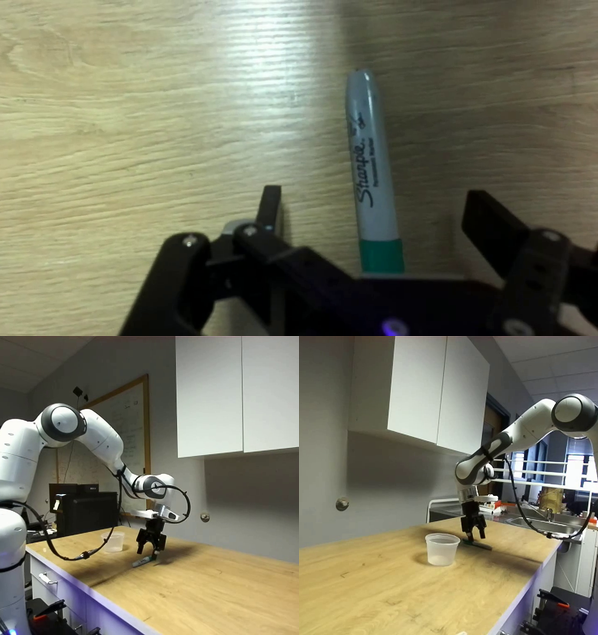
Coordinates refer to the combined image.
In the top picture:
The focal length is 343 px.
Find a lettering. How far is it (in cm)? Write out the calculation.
Position in the image: (363, 173)
Edge pixels: (360, 143), (364, 200)
Span in the image = √((364 − 360)² + (200 − 143)²) = 57 px
Real span ≈ 3.0 cm
Depth = focal length × real span ÷ span in the image = 343 × 3.0 ÷ 57 = 18.1 cm
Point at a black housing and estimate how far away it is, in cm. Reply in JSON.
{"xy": [429, 301], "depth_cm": 8.8}
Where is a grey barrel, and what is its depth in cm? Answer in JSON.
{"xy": [378, 224], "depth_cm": 17.8}
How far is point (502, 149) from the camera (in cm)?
19.1
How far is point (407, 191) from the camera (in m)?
0.191
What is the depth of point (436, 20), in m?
0.193
